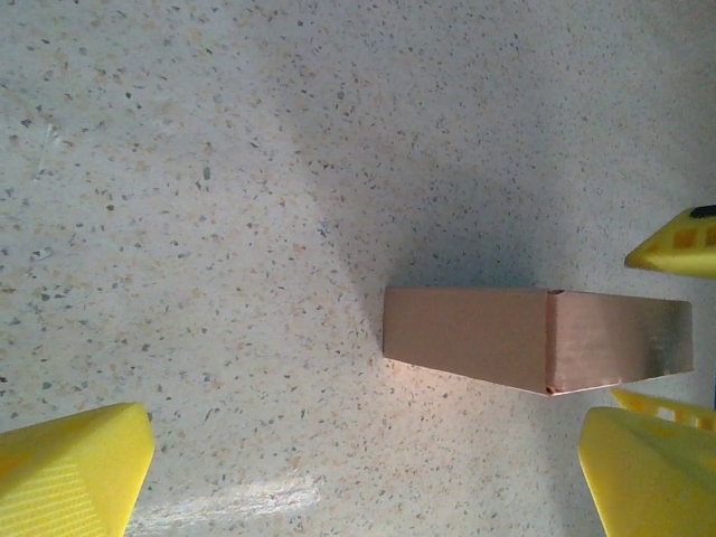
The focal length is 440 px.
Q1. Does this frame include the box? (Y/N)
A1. Y.

